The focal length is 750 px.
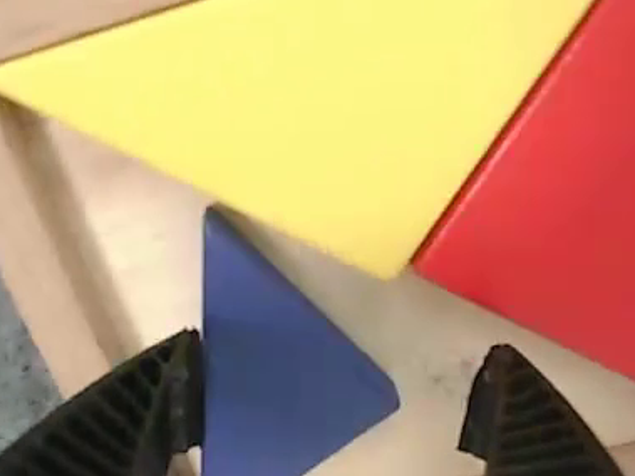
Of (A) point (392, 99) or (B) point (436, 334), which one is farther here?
(B) point (436, 334)

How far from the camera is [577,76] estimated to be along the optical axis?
0.353 feet

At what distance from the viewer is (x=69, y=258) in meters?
0.120

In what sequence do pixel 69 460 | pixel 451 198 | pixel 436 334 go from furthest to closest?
pixel 436 334 > pixel 451 198 > pixel 69 460

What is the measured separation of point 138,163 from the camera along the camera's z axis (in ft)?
0.389

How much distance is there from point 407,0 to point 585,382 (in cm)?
8.0

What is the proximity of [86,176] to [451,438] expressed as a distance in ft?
0.273

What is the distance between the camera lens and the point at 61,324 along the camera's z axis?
0.401ft

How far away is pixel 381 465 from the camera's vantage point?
14.8cm

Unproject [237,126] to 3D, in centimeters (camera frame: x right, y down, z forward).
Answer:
(-1.1, -1.6, 10.7)

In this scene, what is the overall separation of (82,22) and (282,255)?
49mm

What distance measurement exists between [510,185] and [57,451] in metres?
0.073

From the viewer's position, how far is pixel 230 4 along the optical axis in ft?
0.329

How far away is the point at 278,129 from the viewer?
107mm

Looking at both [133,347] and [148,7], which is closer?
[148,7]

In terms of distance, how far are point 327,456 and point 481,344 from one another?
0.035m

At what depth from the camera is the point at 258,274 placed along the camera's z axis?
0.120 metres

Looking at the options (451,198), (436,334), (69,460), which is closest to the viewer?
(69,460)

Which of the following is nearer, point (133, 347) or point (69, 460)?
point (69, 460)

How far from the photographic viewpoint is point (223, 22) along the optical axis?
0.332ft

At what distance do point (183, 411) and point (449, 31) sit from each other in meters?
0.066

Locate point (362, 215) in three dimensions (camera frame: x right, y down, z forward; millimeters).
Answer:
(7, -3, 114)

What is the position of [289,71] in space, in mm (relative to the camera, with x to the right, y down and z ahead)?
(-4, -23, 104)
